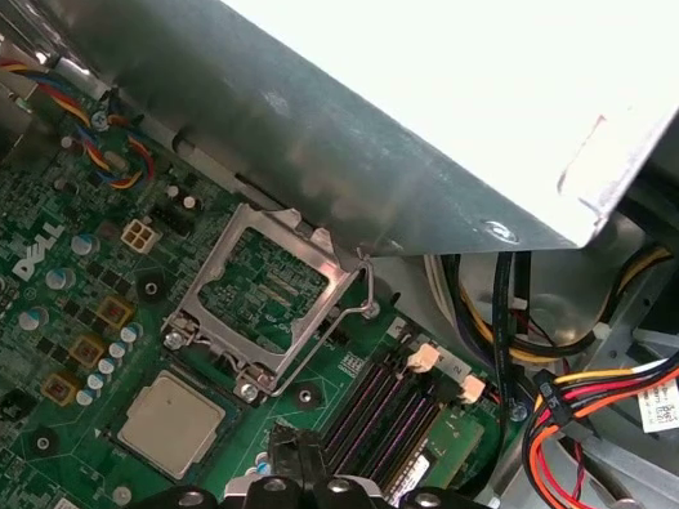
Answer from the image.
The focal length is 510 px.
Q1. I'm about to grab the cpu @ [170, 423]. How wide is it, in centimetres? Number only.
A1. 3.4

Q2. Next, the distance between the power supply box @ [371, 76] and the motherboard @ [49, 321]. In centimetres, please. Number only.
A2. 18.1

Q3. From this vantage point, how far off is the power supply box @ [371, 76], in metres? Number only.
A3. 0.066

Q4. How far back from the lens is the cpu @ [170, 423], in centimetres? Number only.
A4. 19.8

